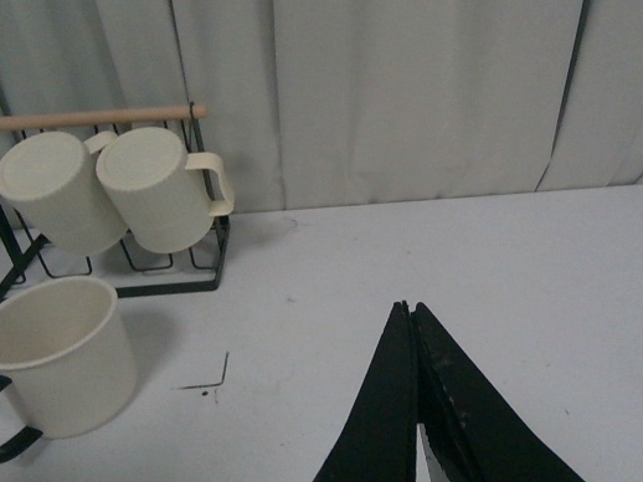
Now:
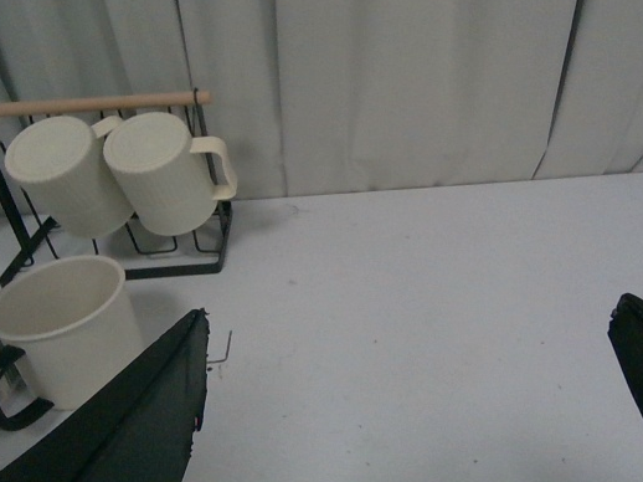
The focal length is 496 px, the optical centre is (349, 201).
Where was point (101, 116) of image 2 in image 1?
[95, 130]
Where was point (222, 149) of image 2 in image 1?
[219, 165]
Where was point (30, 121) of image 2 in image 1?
[23, 135]
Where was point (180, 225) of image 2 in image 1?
[176, 242]
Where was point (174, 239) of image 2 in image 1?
[170, 255]
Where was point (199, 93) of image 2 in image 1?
[195, 107]
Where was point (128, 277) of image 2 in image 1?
[122, 296]
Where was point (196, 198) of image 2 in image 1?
[192, 214]
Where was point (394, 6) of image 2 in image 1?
[394, 18]
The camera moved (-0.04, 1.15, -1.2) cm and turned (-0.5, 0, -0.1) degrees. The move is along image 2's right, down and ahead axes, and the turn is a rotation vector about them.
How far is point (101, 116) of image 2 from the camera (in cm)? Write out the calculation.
Same point in image 1: (95, 130)
Lens distortion: small
Corrected for the turn = (95, 130) rotated by (0.5, 0, 0.1) degrees = (95, 125)
Parallax in y = 125 - 116 = 9 px, too small to triangulate
Depth: about 50.9 cm
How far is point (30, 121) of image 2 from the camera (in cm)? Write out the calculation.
Same point in image 1: (23, 135)
Lens distortion: small
Corrected for the turn = (23, 135) rotated by (0.5, 0, 0.1) degrees = (23, 130)
Parallax in y = 130 - 121 = 9 px, too small to triangulate
Depth: about 50.8 cm
